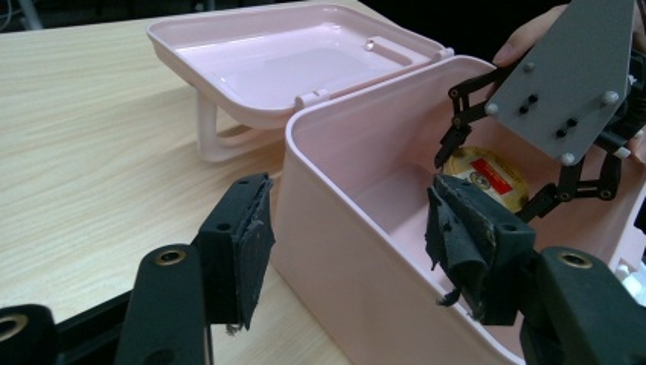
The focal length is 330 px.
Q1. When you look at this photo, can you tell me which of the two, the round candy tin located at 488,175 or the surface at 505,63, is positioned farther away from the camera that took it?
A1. Probably the round candy tin located at 488,175.

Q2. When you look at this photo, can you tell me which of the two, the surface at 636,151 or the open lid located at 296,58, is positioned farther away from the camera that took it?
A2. Probably the open lid located at 296,58.

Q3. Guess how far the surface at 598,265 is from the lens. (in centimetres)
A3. It's about 6.5 centimetres away.

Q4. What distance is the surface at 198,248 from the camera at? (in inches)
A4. It's 2.9 inches away.

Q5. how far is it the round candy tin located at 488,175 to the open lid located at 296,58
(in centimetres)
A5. I get 19.7 centimetres.

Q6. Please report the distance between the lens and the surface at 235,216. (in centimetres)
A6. 7.9 centimetres or so.

